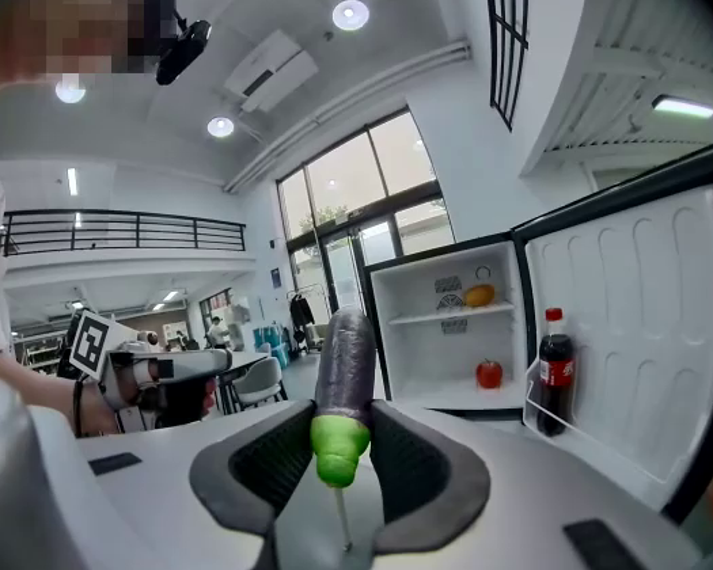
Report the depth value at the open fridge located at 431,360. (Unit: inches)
28.0in
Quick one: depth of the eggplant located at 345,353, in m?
0.105m
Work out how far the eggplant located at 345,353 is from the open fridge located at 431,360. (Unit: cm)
71.2cm
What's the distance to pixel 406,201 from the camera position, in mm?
3440mm
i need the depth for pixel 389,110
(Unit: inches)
131.9in
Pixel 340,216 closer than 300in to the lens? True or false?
true
